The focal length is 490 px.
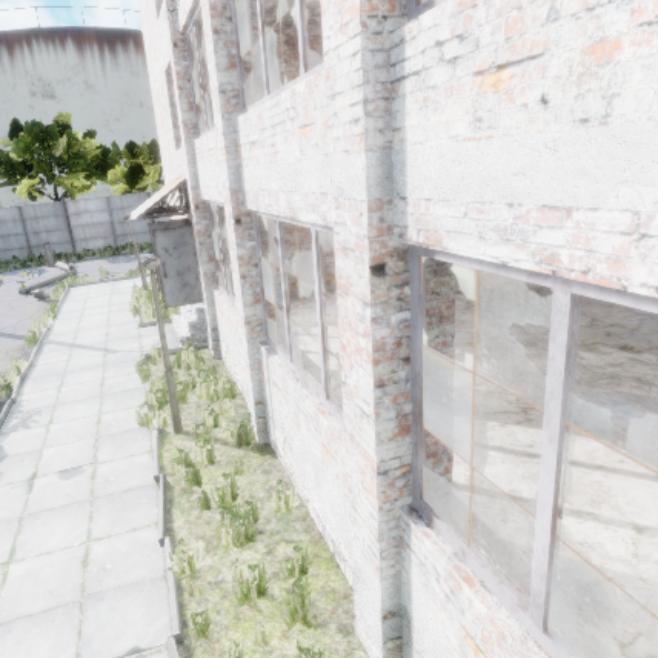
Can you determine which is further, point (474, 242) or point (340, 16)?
point (340, 16)

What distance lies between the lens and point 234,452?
27.8 feet

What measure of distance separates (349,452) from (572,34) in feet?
11.3

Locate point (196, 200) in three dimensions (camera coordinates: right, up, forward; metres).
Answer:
(-3.22, 3.08, 11.35)

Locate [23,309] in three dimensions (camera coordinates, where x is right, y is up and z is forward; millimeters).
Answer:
(-12615, 800, 18831)

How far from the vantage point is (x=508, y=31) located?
2.26 m

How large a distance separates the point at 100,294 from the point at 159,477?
50.4 ft

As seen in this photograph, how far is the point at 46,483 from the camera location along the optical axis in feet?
25.3

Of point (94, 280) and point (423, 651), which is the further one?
point (94, 280)

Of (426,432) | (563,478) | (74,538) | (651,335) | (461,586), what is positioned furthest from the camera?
(651,335)

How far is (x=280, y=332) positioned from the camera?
8.26m

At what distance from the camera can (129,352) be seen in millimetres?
13416

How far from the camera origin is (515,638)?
10.2 ft

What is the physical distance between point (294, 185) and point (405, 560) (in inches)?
146

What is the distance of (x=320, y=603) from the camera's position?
5.58 metres

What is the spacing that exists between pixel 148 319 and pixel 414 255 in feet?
48.4

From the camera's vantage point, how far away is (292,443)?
7186mm

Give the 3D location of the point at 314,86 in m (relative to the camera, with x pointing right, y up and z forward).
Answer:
(-0.15, 2.12, 4.26)

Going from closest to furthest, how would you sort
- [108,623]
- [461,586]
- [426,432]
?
1. [461,586]
2. [426,432]
3. [108,623]

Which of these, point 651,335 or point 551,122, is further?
point 651,335

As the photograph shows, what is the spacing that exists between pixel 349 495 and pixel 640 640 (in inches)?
89.6

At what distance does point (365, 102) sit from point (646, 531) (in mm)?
4554

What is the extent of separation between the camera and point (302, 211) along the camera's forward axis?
510 centimetres
